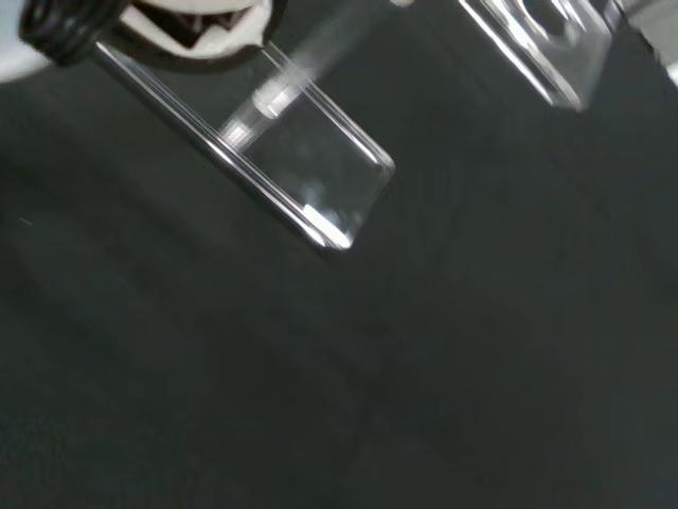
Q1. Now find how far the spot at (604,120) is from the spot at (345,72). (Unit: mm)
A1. ~354 mm.

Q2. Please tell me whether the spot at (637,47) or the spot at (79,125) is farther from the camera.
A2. The spot at (637,47).

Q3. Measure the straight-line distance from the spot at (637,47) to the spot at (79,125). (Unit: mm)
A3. ~716 mm.

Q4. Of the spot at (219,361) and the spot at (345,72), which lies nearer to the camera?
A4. The spot at (219,361).

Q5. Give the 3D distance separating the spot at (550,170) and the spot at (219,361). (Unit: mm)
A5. ~390 mm.

